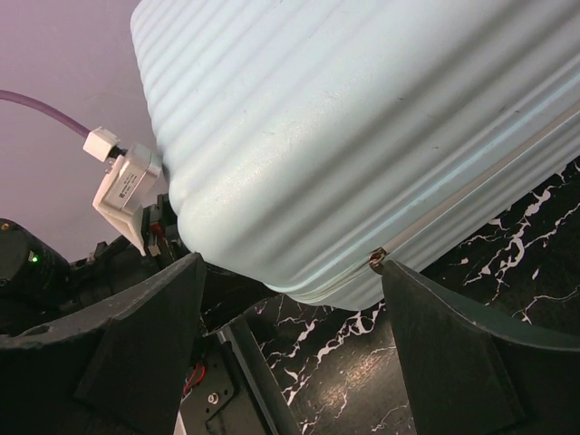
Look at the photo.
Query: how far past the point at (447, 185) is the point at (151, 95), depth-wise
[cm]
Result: about 6.2 cm
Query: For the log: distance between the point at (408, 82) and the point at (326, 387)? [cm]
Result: about 33.6 cm
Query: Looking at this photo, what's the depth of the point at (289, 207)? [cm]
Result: about 21.0 cm
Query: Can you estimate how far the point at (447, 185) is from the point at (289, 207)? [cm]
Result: about 11.2 cm
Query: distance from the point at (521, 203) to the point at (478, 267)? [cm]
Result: about 7.3 cm
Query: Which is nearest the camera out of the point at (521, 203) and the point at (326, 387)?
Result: the point at (521, 203)
